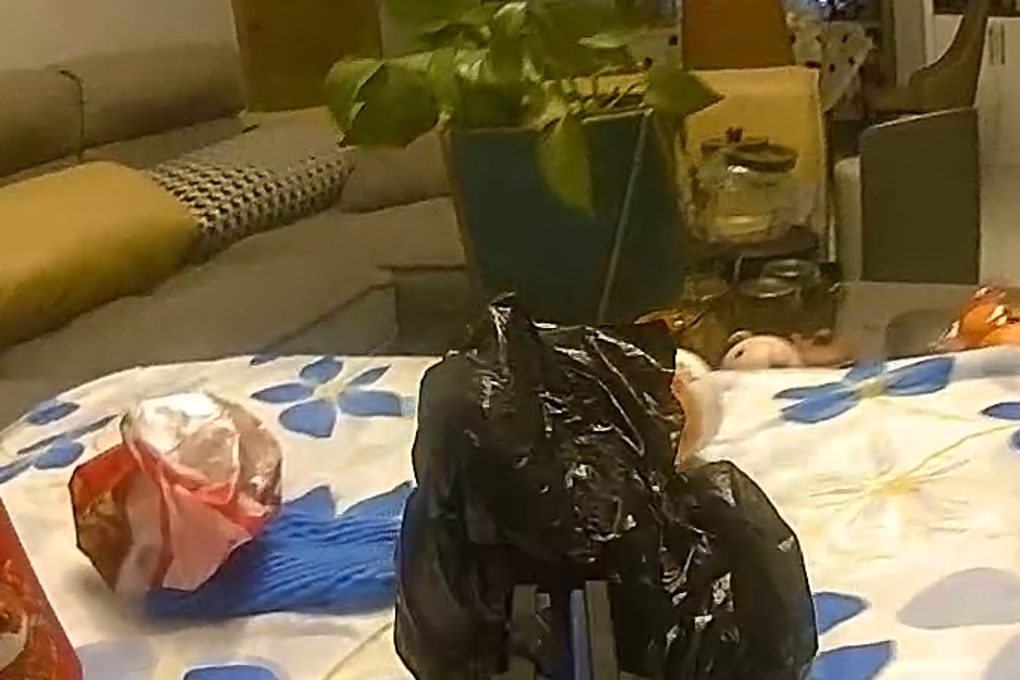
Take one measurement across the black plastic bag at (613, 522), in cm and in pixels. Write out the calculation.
True size ≈ 5.9 cm
Edge pixels: (415, 490), (801, 553)
Apparent size = √((801 − 415)² + (553 − 490)²) = 391 px
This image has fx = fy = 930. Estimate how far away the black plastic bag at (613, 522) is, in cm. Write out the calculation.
Depth = focal length × true size / apparent size = 930 × 5.9 / 391 = 14.0 cm
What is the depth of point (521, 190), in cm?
64.5
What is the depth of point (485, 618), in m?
0.127
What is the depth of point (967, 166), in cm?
200.2
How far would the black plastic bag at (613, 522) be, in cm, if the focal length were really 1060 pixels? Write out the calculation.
Depth = focal length × true size / apparent size = 1060 × 5.9 / 391 = 16.0 cm
